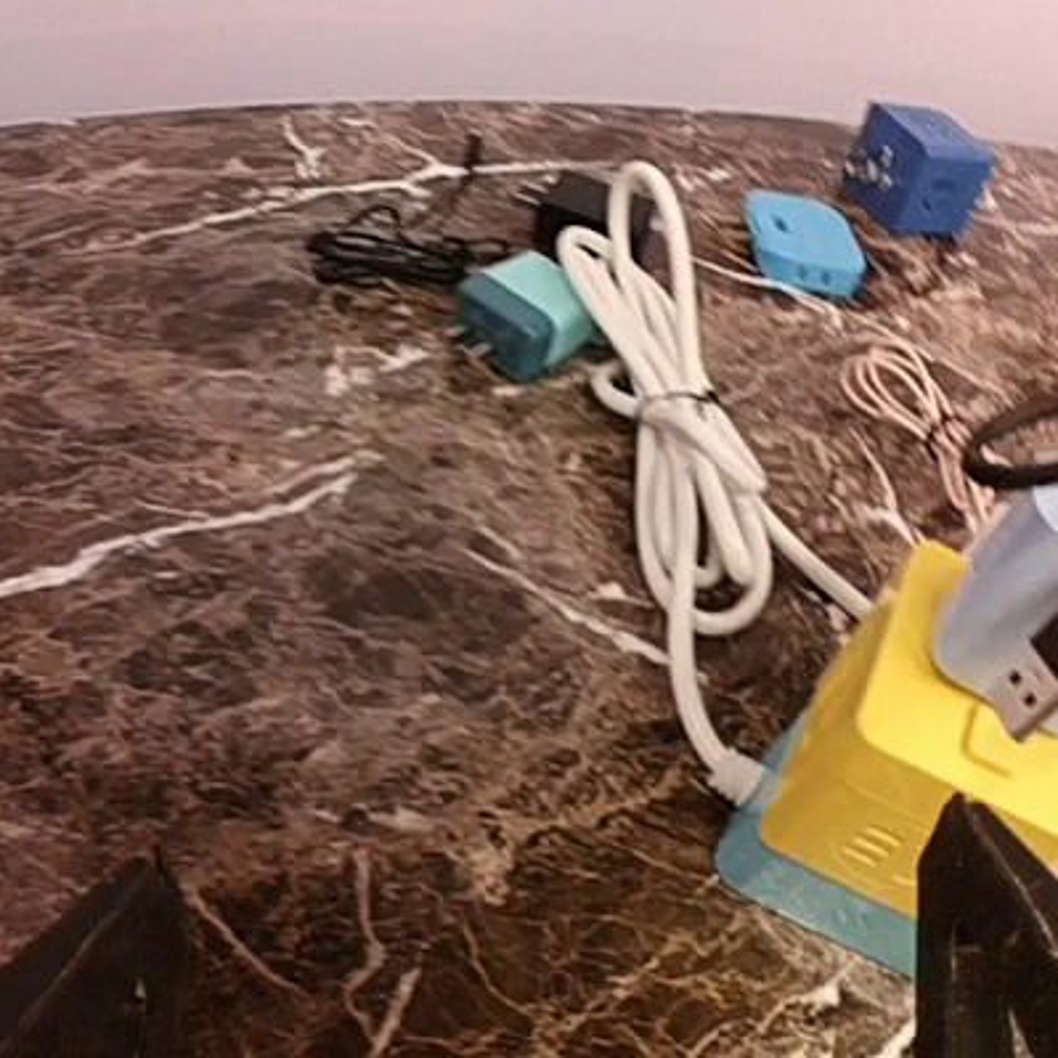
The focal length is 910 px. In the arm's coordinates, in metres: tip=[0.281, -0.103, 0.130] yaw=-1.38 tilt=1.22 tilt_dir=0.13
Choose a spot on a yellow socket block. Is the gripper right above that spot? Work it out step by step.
Yellow socket block: pixel (892, 741)
Spot straight below the gripper: (421, 1041)
Error right in the picture ≈ 0.080 m
Error up in the picture ≈ 0.040 m
Picture right, in the arm's axes = (cos(yaw), sin(yaw)) = (cos(-1.38), sin(-1.38)) = (0.190, -0.982)
Picture up, in the arm's axes = (-sin(yaw), cos(yaw)) = (0.982, 0.190)
Move = error right · picture right + error up · picture up = 0.080 · (0.190, -0.982) + 0.040 · (0.982, 0.190) = (0.054, -0.071) m
Target = tip + move = (0.281, -0.103) + (0.054, -0.071) = (0.335, -0.174) m
Length of the move = √(0.054² + (-0.071)²) = 0.089 m
Lined up (within 0.02 m)? 0.089 ≥ 0.02, so no
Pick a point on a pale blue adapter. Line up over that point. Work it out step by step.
Pale blue adapter: pixel (1051, 539)
Spot straight below the gripper: (421, 1041)
Error right in the picture ≈ 0.095 m
Error up in the picture ≈ 0.054 m
Picture right, in the arm's axes = (cos(yaw), sin(yaw)) = (cos(-1.38), sin(-1.38)) = (0.190, -0.982)
Picture up, in the arm's axes = (-sin(yaw), cos(yaw)) = (0.982, 0.190)
Move = error right · picture right + error up · picture up = 0.095 · (0.190, -0.982) + 0.054 · (0.982, 0.190) = (0.071, -0.083) m
Target = tip + move = (0.281, -0.103) + (0.071, -0.083) = (0.352, -0.186) m
Length of the move = √(0.071² + (-0.083)²) = 0.109 m
Lined up before the move (within 0.02 m)? 0.109 ≥ 0.02, so no
